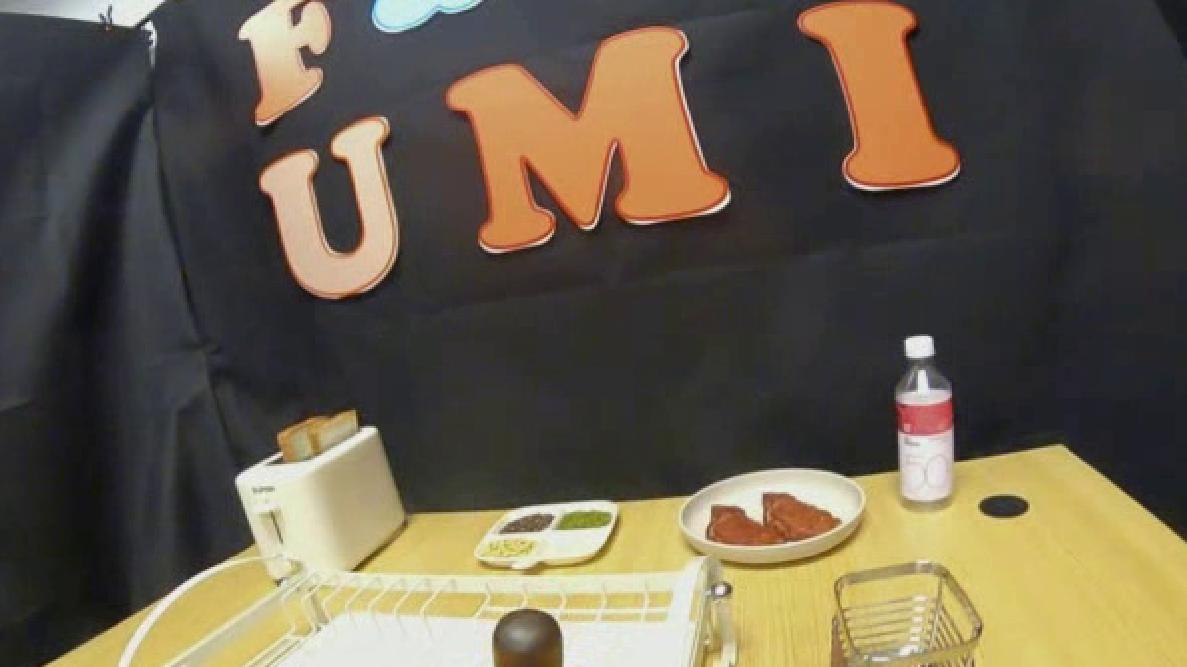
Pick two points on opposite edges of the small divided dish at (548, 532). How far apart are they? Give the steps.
Actual span ≈ 16.4 cm
Edges: (477, 544), (617, 528)
Span in pixels = √((617 - 477)² + (544 - 528)²) = 141 px
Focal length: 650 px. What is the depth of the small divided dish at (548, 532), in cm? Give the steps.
Depth = focal length × actual span / span in pixels = 650 × 16.4 / 141 = 75.6 cm
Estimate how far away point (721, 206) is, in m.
0.745
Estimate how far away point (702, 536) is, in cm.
65.1
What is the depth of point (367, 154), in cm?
90.0
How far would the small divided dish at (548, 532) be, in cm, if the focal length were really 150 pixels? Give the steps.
Depth = focal length × actual span / span in pixels = 150 × 16.4 / 141 = 17.4 cm
